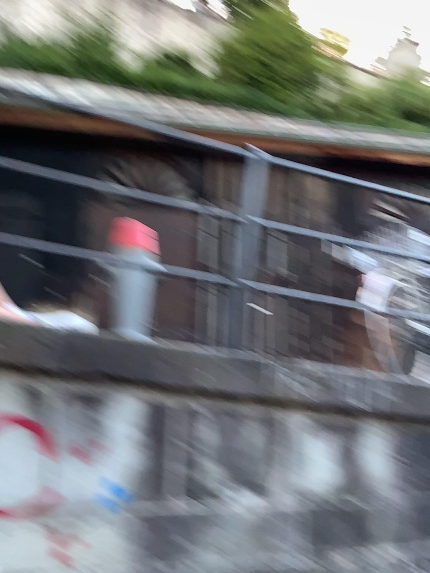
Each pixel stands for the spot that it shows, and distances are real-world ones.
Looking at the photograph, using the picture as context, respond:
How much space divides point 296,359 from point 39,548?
1.27 m

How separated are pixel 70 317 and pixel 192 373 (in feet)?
1.69

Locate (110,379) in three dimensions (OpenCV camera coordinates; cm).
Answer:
(-39, 35, 224)

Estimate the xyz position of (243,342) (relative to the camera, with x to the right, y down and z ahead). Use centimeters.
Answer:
(13, 25, 268)

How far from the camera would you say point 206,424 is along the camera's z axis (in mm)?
2383

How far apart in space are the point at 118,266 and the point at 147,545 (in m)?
1.53

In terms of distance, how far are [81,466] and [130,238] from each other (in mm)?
1577

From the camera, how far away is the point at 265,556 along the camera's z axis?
7.85 ft

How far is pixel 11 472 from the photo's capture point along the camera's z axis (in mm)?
2064

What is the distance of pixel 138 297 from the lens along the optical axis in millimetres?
3384

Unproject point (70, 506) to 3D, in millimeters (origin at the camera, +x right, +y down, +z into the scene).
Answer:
(-516, 788, 2126)

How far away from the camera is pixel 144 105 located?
2.64 m

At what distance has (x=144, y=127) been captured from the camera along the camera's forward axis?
2.67 m

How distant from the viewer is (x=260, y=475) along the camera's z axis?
2.44 m

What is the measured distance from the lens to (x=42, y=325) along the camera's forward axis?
215cm

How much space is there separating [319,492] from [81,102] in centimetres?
192

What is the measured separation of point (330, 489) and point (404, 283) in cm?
153

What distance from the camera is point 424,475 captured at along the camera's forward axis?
2770 mm
